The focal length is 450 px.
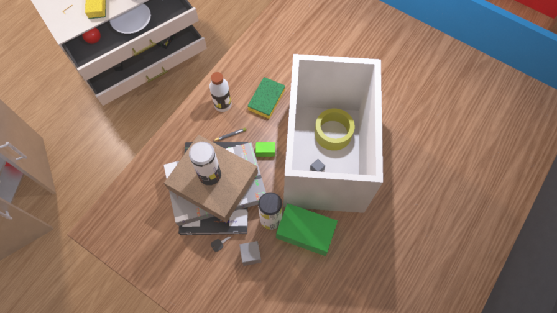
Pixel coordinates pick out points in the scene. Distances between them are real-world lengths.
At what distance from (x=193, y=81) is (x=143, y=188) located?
1235 mm

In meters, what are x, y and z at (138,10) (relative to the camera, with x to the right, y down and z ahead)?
(-0.613, -0.643, 1.998)

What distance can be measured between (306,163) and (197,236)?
0.330m

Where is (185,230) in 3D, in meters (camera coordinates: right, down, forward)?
(-0.222, 0.178, 1.087)

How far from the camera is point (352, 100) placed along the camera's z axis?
1189 mm

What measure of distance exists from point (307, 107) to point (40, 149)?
1433 millimetres

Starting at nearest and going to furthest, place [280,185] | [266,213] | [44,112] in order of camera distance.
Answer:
1. [266,213]
2. [280,185]
3. [44,112]

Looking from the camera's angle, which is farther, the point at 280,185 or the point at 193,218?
the point at 280,185

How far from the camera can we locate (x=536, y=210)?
1.085 m

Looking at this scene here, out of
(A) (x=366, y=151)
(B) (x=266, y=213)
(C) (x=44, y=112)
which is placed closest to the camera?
(B) (x=266, y=213)

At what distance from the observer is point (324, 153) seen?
1.186 metres

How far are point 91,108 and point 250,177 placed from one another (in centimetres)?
147.0

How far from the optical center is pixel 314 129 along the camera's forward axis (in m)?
1.213

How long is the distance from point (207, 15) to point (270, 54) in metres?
1.291

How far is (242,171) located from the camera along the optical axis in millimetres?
1066

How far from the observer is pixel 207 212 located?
107.0 centimetres

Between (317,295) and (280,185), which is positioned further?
(280,185)

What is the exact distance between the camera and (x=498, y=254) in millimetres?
1085

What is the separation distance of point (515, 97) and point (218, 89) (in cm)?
81.4

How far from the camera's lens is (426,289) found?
1.053m

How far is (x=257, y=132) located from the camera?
1212 millimetres

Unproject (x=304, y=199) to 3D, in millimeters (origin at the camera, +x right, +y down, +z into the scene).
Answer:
(60, 99, 1059)

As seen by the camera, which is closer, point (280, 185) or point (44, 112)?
point (280, 185)
